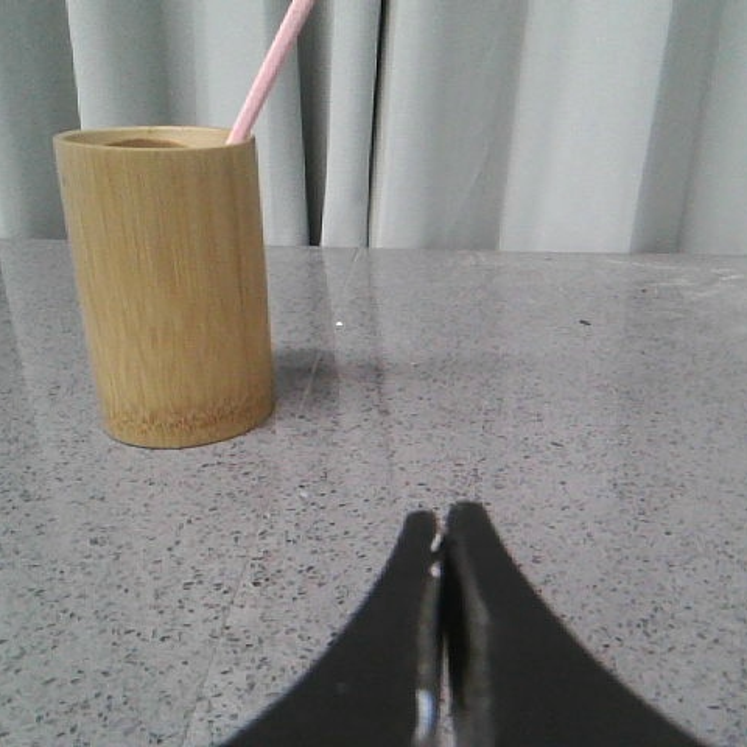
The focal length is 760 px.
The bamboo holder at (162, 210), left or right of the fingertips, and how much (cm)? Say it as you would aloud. Left: eleven centimetres
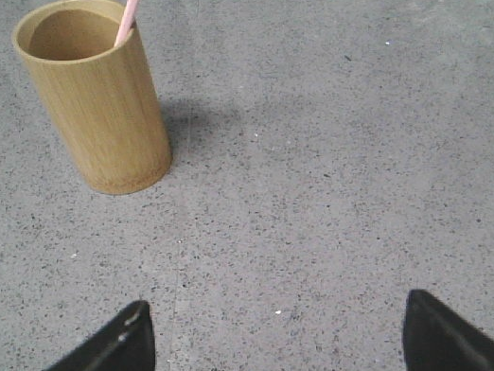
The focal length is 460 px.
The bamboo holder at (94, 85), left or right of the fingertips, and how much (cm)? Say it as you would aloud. Left: twelve centimetres
